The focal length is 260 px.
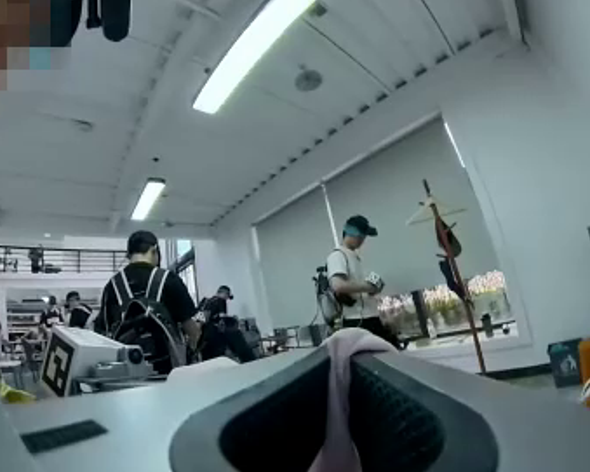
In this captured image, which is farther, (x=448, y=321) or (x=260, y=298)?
(x=260, y=298)

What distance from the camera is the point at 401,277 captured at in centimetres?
254.4

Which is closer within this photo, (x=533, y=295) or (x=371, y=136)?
(x=533, y=295)

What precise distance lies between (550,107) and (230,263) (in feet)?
15.917

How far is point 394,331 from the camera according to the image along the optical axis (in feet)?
8.493

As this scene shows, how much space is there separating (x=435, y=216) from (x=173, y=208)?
3805 millimetres

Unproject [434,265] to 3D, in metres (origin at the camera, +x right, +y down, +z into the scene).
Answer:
(1.311, 0.297, 2.263)

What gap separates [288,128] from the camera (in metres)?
2.765

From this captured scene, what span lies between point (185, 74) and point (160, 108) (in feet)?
1.161

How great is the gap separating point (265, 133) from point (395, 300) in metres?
2.302

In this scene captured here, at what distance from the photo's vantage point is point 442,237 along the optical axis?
62.34 inches

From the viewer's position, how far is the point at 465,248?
6.627ft

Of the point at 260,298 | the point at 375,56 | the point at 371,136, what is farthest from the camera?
the point at 260,298

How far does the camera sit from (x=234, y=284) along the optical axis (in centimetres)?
462.8

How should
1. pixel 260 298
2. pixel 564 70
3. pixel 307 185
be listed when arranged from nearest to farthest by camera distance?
pixel 564 70 < pixel 307 185 < pixel 260 298

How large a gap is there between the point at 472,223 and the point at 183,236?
446.8cm

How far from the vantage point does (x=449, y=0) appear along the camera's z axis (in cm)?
133.4

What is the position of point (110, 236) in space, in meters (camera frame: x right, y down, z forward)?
(-2.911, 0.028, 3.848)

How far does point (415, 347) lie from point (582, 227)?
70.84 inches

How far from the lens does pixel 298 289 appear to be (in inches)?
142.56

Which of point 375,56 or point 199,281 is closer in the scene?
point 375,56

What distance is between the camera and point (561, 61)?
3.420ft

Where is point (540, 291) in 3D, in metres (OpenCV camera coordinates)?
(1.805, 0.455, 1.436)
